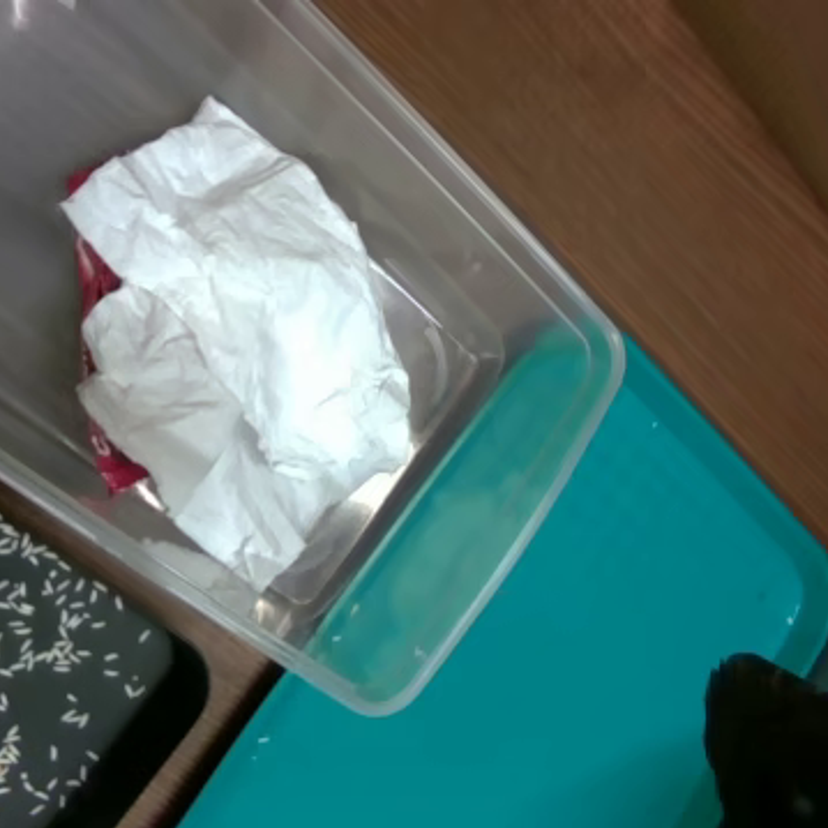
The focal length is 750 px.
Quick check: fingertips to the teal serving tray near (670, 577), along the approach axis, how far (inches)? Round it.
12

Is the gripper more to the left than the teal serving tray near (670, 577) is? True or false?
True.

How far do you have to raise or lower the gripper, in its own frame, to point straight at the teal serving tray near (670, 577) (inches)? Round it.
9 down

